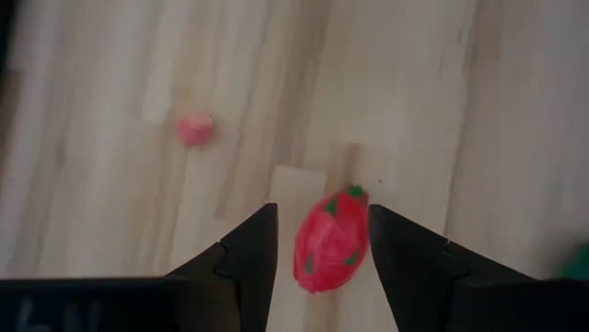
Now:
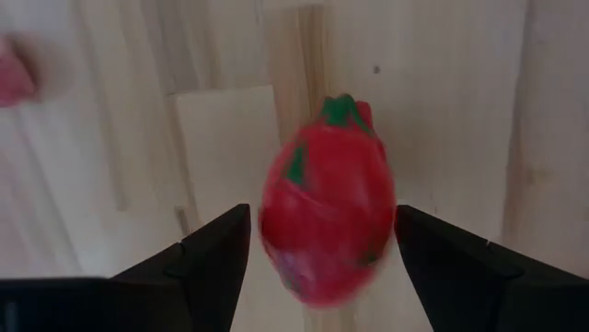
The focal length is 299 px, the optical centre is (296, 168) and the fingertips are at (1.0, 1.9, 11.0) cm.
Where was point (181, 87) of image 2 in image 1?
[281, 162]
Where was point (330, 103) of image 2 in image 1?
[352, 187]
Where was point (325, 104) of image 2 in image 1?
[350, 186]
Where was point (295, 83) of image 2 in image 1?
[338, 174]
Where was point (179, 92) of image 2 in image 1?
[278, 164]
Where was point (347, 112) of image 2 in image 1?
[359, 193]
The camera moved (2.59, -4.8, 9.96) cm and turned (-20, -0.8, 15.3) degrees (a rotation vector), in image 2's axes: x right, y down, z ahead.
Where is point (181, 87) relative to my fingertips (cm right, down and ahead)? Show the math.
In image 1: (281, 162)
Lens distortion: small
Without the rotation = (281, 162) rotated by (20, 0.8, -15.3) degrees = (269, 58)
Shift in x = 269 - 181 = 88 px
Pixels from centre = 269 - 296 = -27 px
Depth = (focal length * move right - pixels from centre * move ahead) / shift = (299 * 2.59 - (-27) * 9.96) / 88 = (774.41 - (-268.92)) / 88 = 1043.33 / 88 = 11.9 cm
Right of the camera = (x - centre x) * depth / focal length = (181 - 296) * 11.9 / 299 = -4.6 cm
Down from the camera = (y - centre y) * depth / focal length = (87 - 168) * 11.9 / 299 = -3.2 cm
From the fingertips = (right, down, depth) - fingertips = (-4.6, -3.2, 11.9) - (1.0, 1.9, 11.0) = (-5.6, -5.1, 0.9) cm
Would the fingertips close on that exact spot? no
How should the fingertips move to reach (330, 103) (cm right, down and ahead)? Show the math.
In image 1: (352, 187)
Lens distortion: small
Without the rotation = (352, 187) rotated by (20, 0.8, -15.3) degrees = (348, 64)
Shift in y = 64 - 103 = -39 px
Pixels from centre = 64 - 168 = -104 px
Depth = (focal length * move down - pixels from centre * move ahead) / shift = (299 * (-4.8) - (-104) * 9.96) / (-39) = (-1435.2 - (-1035.84)) / (-39) = -399.36 / (-39) = 10.2 cm
Right of the camera = (x - centre x) * depth / focal length = (330 - 296) * 10.2 / 299 = 1.2 cm
Down from the camera = (y - centre y) * depth / focal length = (103 - 168) * 10.2 / 299 = -2.2 cm
From the fingertips = (right, down, depth) - fingertips = (1.2, -2.2, 10.2) - (1.0, 1.9, 11.0) = (0.2, -4.1, -0.8) cm
Would the fingertips close on that exact spot? no
